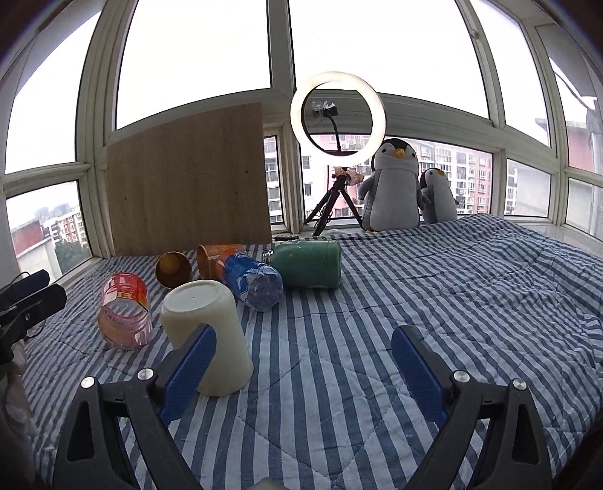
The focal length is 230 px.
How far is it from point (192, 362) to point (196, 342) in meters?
0.011

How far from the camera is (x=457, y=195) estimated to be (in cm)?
76.8

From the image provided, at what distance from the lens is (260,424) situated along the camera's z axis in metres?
0.159

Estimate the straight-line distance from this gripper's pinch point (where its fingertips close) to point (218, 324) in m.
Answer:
0.082

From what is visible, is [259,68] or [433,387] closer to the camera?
[433,387]

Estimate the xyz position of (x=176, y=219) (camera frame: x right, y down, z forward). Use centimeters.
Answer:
(-36.7, -12.0, 60.1)

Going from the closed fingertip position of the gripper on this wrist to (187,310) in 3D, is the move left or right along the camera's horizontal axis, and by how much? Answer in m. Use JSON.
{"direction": "left", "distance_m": 0.091}

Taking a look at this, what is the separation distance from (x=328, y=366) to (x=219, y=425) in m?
0.123

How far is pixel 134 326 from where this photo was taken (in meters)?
0.232

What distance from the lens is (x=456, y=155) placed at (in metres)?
0.699

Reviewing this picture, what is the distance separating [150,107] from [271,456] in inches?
36.42

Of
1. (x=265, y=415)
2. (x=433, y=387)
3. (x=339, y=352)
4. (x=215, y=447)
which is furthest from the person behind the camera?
(x=339, y=352)

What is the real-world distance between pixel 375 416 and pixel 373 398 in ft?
0.065

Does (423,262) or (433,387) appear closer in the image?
(433,387)

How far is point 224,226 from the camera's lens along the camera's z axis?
0.617 meters

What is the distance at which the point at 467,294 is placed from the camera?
0.995 ft

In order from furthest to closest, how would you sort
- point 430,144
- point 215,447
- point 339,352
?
point 430,144
point 339,352
point 215,447

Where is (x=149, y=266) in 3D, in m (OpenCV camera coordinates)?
(-0.401, 0.014, 0.516)

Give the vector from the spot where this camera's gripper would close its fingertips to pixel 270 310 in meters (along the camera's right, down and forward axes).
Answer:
(-0.046, 0.035, 0.198)

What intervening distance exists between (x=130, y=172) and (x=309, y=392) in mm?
768

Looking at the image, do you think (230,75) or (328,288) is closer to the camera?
(328,288)

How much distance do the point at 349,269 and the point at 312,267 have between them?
109 mm

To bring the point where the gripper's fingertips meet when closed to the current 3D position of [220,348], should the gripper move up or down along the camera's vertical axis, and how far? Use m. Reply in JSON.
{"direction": "down", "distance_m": 0.037}

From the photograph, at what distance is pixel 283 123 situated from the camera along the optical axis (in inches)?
23.15

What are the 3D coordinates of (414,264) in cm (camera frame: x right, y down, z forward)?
(22.2, 0.7, 42.1)

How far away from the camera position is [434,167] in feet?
2.325

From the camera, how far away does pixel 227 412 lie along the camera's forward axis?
16.9 centimetres
